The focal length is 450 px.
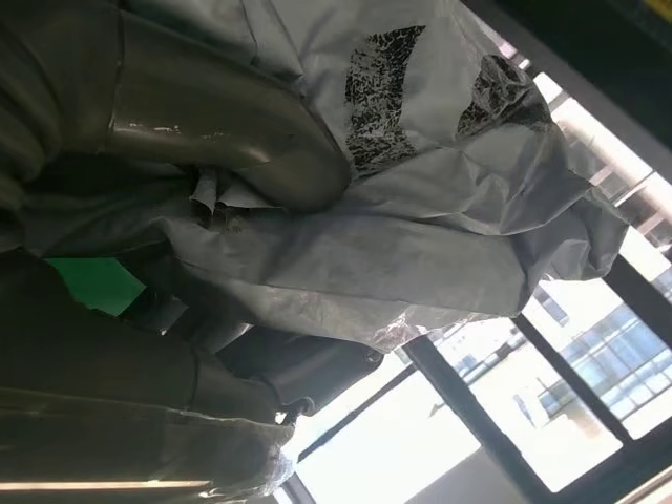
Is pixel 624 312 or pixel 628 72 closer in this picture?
pixel 628 72

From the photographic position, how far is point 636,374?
257.5 centimetres

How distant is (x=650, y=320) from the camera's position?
2606 mm

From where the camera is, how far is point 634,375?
2578 millimetres

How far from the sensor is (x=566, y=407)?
2665 millimetres

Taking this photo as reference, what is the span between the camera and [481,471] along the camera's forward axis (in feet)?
8.968

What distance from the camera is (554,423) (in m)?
2.671

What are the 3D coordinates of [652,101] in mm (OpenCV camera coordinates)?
(231, -110, 326)

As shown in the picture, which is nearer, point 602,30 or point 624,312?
point 602,30

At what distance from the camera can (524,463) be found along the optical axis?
2641 millimetres

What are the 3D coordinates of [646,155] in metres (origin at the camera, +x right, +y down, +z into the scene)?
(0.236, -0.073, 0.340)

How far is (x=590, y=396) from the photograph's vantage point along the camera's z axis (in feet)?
8.578

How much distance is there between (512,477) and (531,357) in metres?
0.717

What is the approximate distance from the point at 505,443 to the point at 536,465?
0.689 feet

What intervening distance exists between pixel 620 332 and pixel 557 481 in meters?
0.954

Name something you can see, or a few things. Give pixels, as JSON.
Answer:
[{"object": "crumpled package", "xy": [420, 200]}]

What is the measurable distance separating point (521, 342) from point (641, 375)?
2.179ft
